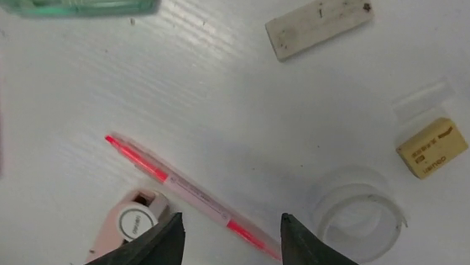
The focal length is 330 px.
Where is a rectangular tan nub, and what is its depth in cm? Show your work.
Pixel: (439, 143)
Edges: (408, 165), (458, 129)
Span in the image = sqrt((458 - 408)**2 + (165 - 129)**2) = 62 px
Actual span ~ 3.4 cm
Depth = focal length * actual span / span in the image = 330 * 3.4 / 62 = 18.1 cm
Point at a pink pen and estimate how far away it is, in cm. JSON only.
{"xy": [138, 156], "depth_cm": 20.5}
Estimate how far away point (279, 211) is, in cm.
21.8
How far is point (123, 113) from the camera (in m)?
0.199
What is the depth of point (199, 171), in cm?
21.0
